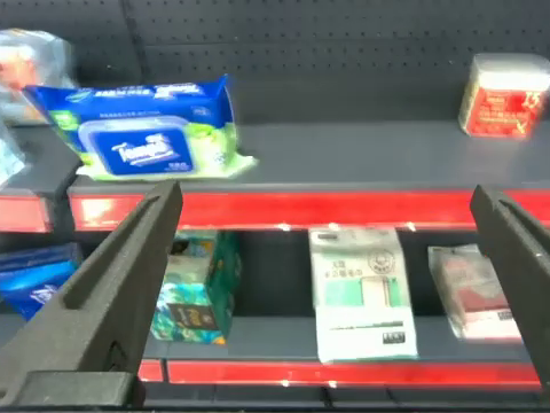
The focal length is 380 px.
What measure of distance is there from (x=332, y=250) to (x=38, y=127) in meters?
0.515

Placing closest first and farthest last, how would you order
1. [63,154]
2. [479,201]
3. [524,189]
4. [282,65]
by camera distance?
[479,201] → [524,189] → [63,154] → [282,65]

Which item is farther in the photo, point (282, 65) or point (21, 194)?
point (282, 65)

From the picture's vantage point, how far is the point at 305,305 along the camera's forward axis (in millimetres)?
790

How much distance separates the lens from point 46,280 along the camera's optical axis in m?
0.837

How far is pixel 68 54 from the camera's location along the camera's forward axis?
0.572 meters

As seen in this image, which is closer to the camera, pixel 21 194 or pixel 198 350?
pixel 21 194

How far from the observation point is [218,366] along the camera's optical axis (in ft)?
2.406

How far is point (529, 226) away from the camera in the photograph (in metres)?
0.100

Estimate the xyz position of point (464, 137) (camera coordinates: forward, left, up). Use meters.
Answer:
(0.460, -0.238, 0.087)

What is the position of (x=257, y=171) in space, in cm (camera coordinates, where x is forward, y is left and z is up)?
(43.8, 2.0, 4.0)

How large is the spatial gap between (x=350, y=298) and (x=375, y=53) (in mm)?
435

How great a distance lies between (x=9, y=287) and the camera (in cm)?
86.8

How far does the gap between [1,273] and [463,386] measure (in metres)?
0.977

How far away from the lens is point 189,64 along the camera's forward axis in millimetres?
673

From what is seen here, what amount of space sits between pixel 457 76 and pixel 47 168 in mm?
619

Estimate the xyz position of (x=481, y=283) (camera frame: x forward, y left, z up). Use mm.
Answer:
(734, -419, -157)

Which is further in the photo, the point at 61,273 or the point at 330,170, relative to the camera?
the point at 61,273

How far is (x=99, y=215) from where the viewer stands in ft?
1.522

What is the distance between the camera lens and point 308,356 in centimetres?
71.1

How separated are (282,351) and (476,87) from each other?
562 mm

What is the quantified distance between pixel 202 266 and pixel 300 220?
0.894 ft

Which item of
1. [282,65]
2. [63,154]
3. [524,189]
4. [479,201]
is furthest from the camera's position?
[282,65]
